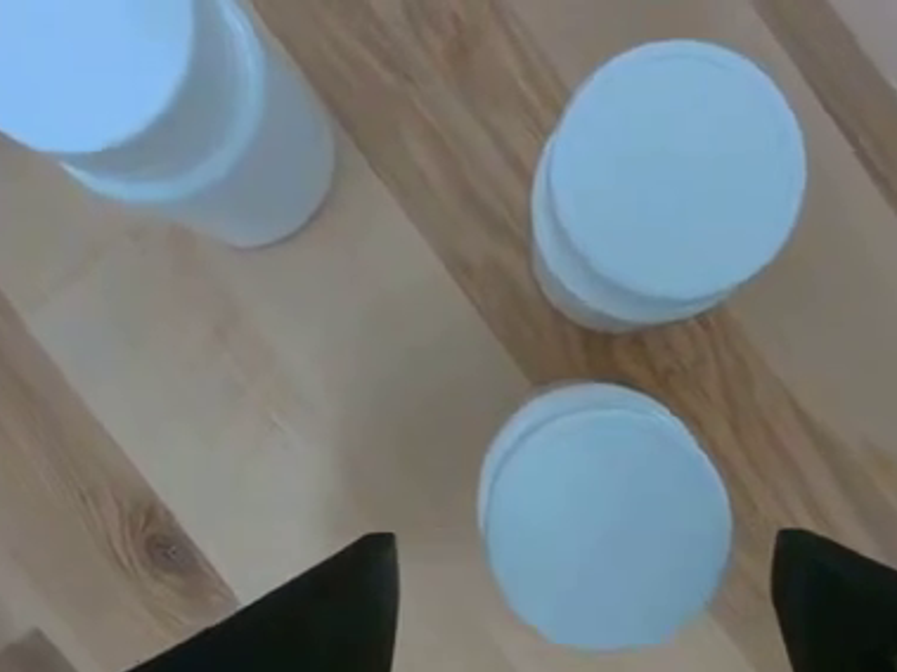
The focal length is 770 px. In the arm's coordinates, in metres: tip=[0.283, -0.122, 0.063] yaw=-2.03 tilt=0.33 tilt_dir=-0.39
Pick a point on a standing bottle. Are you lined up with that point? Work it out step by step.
Standing bottle: at (604, 521)
Spot straight below the gripper: (594, 566)
Gap right in the picture ≈ 0.001 m
Gap up in the picture ≈ 0.006 m
Picture right, in the arm's axes = (cos(yaw), sin(yaw)) = (cos(-2.03), sin(-2.03)) = (-0.443, -0.896)
Picture up, in the arm's axes = (-sin(yaw), cos(yaw)) = (0.896, -0.443)
Move = gap right × picture right + gap up × picture up = 0.001 × (-0.443, -0.896) + 0.006 × (0.896, -0.443) = (0.005, -0.004) m
Target = tip + move = (0.283, -0.122) + (0.005, -0.004) = (0.288, -0.126) m
Distance to move = √(0.005² + (-0.004)²) = 0.006 m
Lined up (within 0.02 m)? 0.006 < 0.02, so yes
